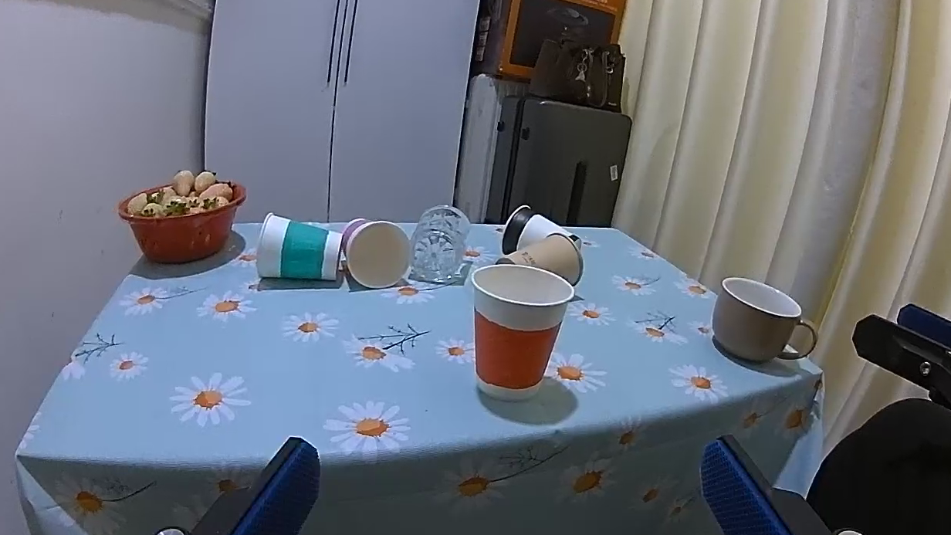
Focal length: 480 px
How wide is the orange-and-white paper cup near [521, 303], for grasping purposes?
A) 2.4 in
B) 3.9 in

A

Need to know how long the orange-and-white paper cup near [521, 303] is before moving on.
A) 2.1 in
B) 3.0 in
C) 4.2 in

C

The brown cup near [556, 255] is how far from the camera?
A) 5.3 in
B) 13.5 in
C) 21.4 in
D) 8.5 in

C

